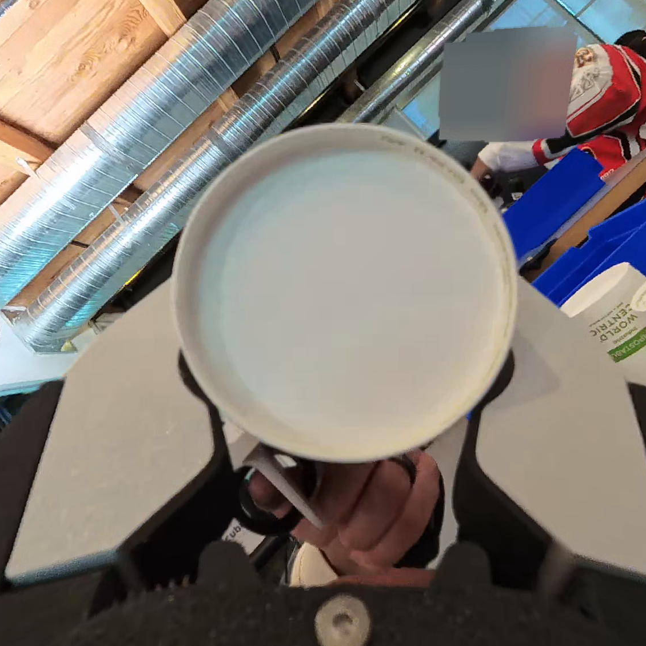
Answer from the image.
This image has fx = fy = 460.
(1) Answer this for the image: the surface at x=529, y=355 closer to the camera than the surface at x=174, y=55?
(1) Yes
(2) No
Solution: (1)
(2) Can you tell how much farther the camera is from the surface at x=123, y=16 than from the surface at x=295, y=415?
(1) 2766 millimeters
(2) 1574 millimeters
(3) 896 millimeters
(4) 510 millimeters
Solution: (1)
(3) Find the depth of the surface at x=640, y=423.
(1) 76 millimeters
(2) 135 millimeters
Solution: (1)
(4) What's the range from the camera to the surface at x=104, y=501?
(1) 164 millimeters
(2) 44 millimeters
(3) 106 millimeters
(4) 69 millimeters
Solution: (4)
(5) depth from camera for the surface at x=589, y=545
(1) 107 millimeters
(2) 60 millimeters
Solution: (2)
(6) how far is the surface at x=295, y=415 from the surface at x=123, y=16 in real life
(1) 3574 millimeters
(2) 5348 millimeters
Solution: (1)
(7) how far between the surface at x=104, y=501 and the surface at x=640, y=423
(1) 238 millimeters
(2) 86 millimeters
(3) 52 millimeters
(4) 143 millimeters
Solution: (2)
